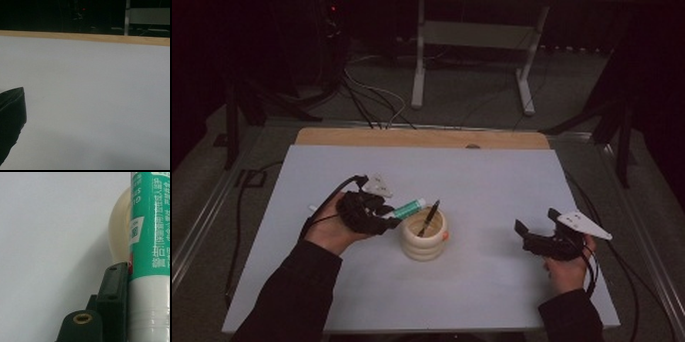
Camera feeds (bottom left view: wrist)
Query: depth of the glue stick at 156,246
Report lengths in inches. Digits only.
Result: 3.6
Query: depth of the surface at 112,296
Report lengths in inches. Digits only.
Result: 3.1
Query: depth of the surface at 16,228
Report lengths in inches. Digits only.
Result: 11.5
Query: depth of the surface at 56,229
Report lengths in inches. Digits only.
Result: 11.1
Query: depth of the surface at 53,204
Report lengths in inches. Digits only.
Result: 11.8
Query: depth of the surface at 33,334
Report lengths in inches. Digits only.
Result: 9.2
